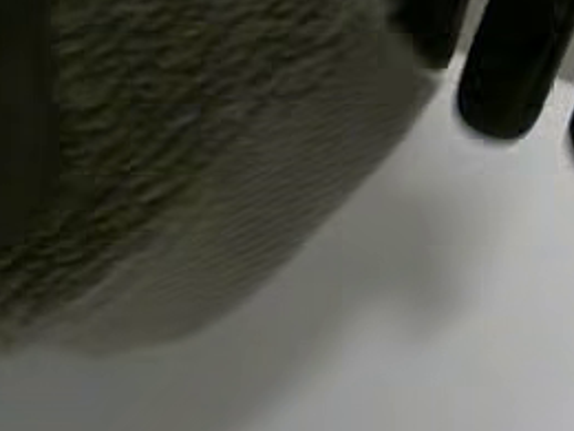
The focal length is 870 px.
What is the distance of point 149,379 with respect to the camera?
0.148 metres

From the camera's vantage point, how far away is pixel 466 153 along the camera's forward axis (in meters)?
0.228

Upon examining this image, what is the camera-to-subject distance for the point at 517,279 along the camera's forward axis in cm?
21.4

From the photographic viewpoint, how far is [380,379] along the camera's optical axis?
0.574 feet

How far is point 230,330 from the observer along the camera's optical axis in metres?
0.161

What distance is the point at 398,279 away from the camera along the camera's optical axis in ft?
0.628

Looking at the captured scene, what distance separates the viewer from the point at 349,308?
180mm

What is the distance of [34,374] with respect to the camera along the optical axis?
0.450ft

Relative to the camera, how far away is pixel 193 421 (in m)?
0.148

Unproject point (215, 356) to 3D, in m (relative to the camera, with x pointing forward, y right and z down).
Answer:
(0.157, -0.013, 0.025)
